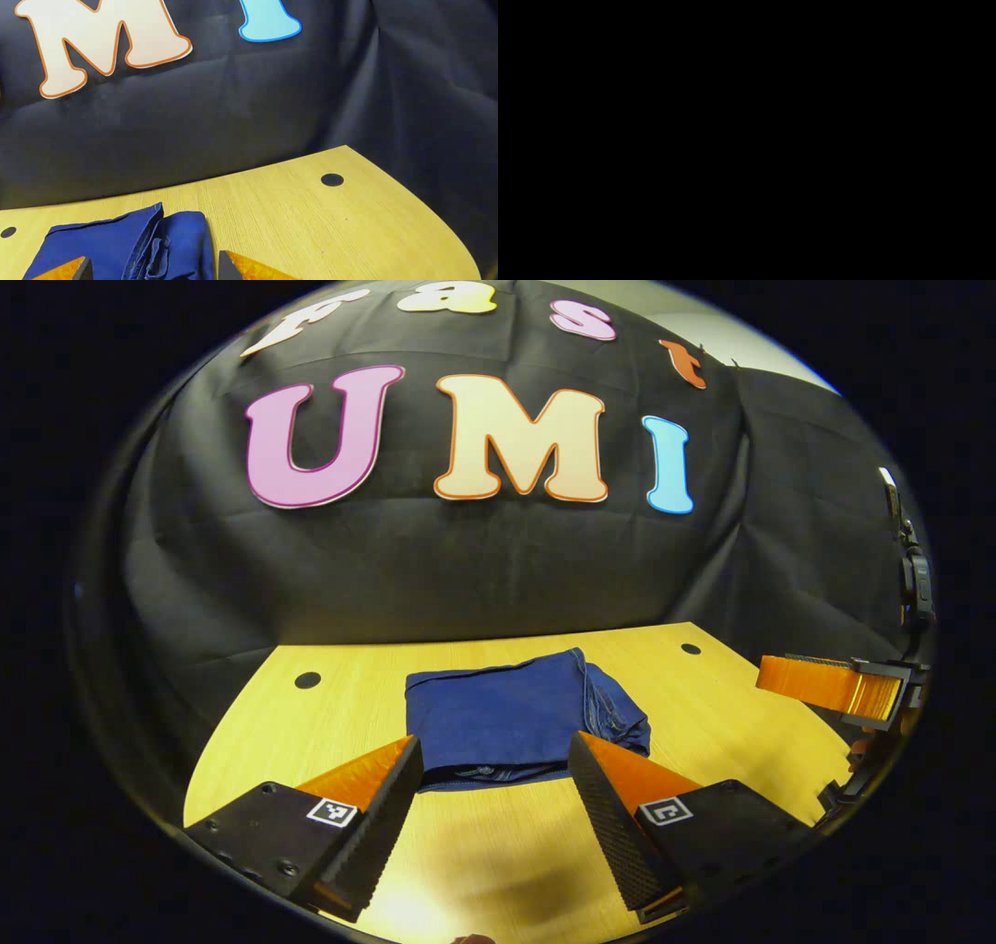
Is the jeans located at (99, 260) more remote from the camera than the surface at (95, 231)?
No

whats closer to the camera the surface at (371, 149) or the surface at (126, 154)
The surface at (126, 154)

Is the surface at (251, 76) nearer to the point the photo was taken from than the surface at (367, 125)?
Yes

